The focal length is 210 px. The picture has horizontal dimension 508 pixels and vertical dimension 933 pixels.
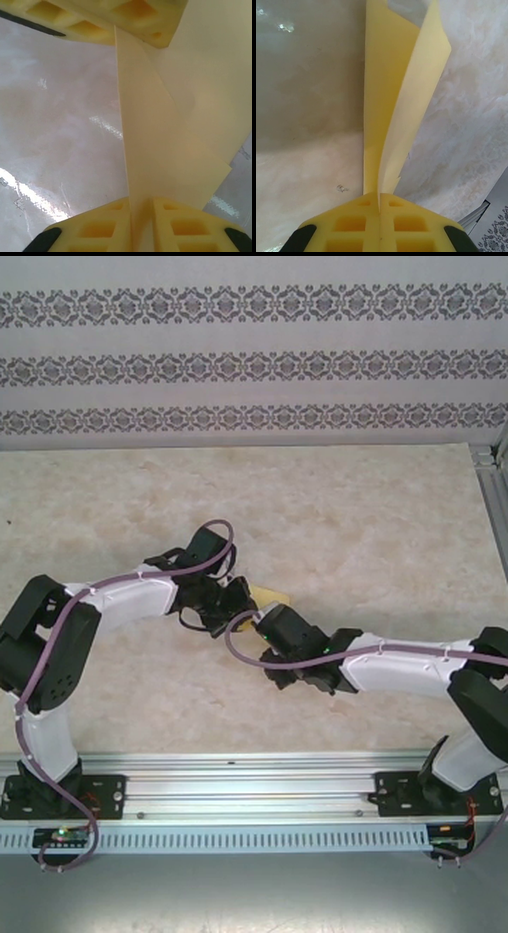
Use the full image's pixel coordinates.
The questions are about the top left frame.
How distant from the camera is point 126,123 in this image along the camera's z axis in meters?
0.117

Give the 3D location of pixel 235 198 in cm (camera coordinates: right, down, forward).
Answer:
(6.1, 4.0, 10.9)

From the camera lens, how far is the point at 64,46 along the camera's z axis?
4.87 inches

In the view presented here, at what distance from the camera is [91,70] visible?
12.1cm

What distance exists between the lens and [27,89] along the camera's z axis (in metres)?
0.123

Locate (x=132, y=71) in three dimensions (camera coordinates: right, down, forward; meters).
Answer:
(0.004, -0.032, 0.120)

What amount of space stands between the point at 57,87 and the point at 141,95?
0.158ft

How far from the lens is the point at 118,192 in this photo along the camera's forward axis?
0.114 meters

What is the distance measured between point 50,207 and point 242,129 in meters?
0.116

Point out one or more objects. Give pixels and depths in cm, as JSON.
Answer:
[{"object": "paper", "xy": [158, 136], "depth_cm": 11.5}]

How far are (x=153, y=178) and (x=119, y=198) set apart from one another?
0.022 m

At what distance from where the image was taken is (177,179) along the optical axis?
0.365 ft

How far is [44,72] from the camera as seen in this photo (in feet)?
0.404

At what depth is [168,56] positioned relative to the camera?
11.9 cm

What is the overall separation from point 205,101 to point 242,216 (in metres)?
0.067
